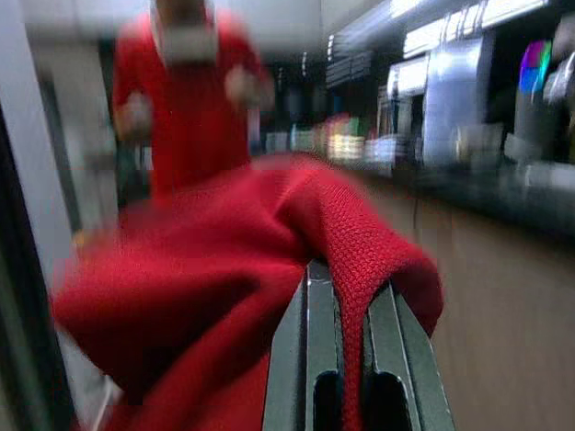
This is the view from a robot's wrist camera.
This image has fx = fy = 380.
Please report the distance between the lens and the point at (x=152, y=254). Reply in plain English.
The camera is 0.114 m from the point at (x=152, y=254).

Tell me the distance from the viewpoint to the point at (x=167, y=29). Reply in plain English.
Depth: 1.039 m.

I need to know which is nearer the camera, the point at (x=201, y=7) or the point at (x=202, y=249). Reply in plain English.
The point at (x=202, y=249), it seems.

The point at (x=202, y=249) and the point at (x=49, y=141): distance? Reply in plain English.
About 1.117 m, straight-line.

What's the distance from my viewpoint to the point at (x=251, y=347)? Reply in plain English.
The camera is 0.096 m from the point at (x=251, y=347).

